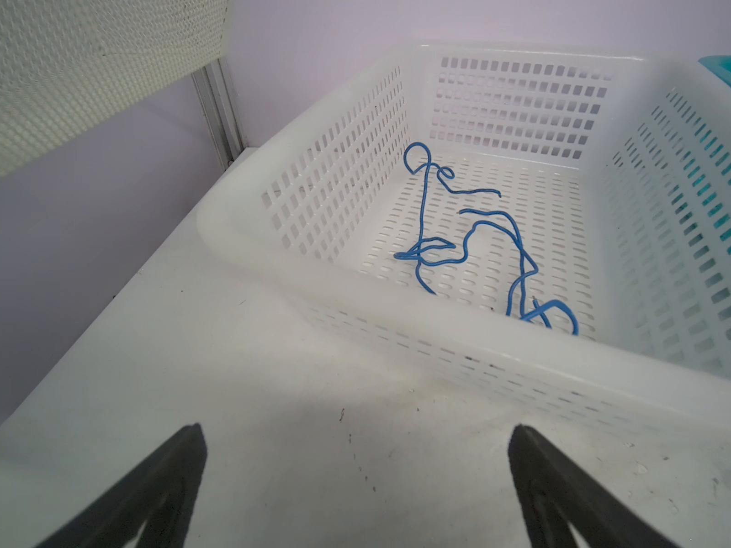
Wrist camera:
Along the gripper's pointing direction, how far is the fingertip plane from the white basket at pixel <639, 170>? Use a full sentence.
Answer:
Counting only the direction the gripper points, the white basket at pixel <639, 170> is ahead of the jaw tips by 19.1 centimeters.
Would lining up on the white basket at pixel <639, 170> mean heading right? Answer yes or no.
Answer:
yes
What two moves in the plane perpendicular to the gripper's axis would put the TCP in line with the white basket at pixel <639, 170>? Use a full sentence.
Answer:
To center the white basket at pixel <639, 170> on the tool axis, the gripper moves 22.8 centimeters right and 4.3 centimeters up.
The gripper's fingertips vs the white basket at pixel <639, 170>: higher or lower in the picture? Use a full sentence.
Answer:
In the picture, the gripper's fingertips appear lower than the white basket at pixel <639, 170>.
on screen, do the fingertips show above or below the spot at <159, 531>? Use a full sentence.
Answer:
In the photo, the fingertips are above the spot at <159, 531>.
